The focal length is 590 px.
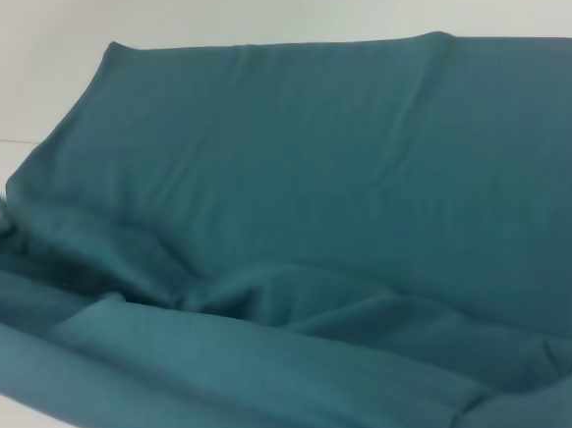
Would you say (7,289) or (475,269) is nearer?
(475,269)

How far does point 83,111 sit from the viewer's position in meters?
0.644

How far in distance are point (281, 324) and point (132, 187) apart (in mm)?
220

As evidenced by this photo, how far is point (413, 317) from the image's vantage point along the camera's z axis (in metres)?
0.361

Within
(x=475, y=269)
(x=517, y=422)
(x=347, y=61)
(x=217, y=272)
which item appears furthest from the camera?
(x=347, y=61)

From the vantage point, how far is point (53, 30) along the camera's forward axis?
2.606ft

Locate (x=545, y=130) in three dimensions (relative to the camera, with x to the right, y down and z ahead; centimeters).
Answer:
(18.1, -5.9, 41.7)

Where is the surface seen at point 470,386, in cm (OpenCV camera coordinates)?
(9.9, 9.3, 32.4)

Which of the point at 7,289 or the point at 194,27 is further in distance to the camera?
the point at 194,27

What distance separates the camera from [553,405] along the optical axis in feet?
1.006

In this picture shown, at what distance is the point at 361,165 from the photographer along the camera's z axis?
1.497 ft

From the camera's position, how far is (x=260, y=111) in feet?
1.775

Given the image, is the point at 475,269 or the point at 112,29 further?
the point at 112,29

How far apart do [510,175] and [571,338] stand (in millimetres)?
120

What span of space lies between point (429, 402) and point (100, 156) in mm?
398

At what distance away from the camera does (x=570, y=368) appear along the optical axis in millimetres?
320

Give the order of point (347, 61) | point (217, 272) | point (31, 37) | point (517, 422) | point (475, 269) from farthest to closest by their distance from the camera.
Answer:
point (31, 37)
point (347, 61)
point (217, 272)
point (475, 269)
point (517, 422)

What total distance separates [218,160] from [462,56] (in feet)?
0.727

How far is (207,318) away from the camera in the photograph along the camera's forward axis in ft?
1.298

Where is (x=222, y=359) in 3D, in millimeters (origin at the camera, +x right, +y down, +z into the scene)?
(-39, 90, 371)

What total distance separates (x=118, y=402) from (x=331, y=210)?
19.3 centimetres

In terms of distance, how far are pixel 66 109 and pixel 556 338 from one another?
1.786 feet

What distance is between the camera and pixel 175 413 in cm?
35.7
